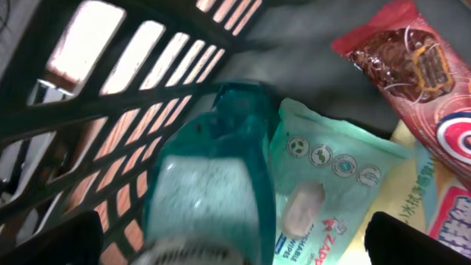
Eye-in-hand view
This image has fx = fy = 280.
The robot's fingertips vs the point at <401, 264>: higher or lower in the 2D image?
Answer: higher
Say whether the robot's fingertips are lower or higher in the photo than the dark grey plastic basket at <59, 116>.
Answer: lower
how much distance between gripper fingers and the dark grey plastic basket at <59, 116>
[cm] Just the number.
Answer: 6.2
